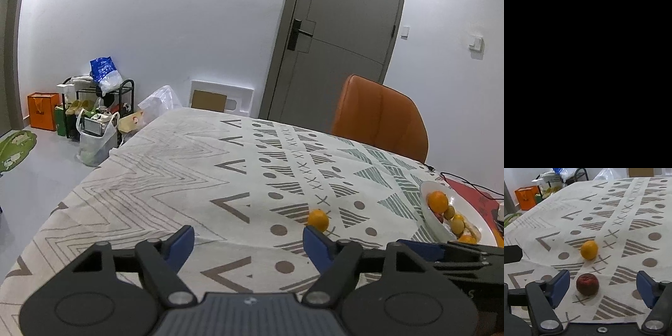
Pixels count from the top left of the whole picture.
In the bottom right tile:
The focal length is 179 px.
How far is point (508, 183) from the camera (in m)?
2.460
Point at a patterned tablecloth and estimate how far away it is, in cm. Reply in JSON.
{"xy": [669, 221], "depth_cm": 26.5}
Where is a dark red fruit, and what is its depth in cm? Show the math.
Location: (587, 284)
Edges: (576, 284), (599, 284)
Size in the image = 599 - 576 = 23 px
True size ≈ 2.5 cm
Depth = focal length · true size / size in the image = 179 · 2.5 / 23 = 19.5 cm
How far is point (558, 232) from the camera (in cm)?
30.6
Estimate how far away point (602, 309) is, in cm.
17.1
